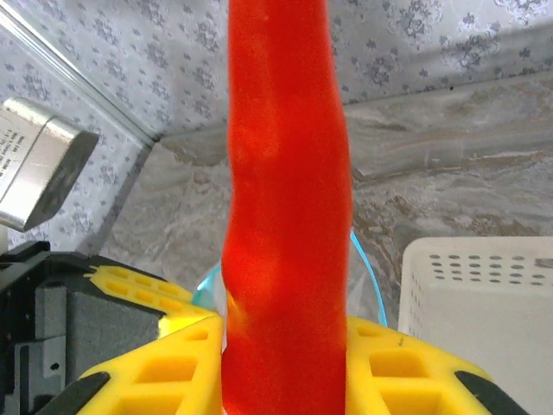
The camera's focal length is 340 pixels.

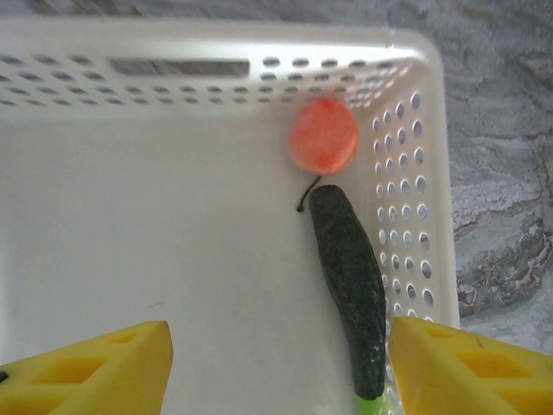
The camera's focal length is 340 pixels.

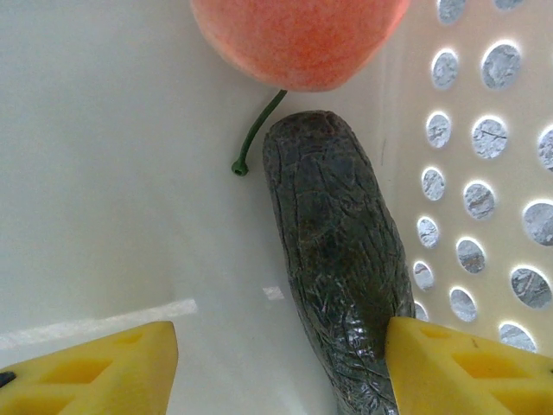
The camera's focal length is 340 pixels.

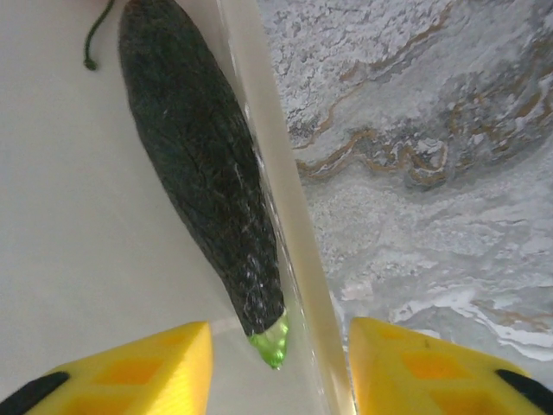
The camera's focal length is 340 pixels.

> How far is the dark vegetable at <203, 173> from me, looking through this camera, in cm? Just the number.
12.0
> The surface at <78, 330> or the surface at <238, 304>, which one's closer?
surface at <238, 304>
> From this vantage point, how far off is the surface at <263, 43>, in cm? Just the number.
14.0
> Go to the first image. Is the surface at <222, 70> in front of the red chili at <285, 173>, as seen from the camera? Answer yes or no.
no
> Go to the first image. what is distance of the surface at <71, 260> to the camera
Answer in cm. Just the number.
15.0
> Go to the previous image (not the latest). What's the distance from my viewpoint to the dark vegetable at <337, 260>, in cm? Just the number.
8.0
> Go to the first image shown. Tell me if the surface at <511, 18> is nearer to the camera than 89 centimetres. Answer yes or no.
yes
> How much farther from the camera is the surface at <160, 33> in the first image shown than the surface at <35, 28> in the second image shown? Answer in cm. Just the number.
39.3
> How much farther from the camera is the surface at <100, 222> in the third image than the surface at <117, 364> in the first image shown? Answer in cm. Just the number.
2.3
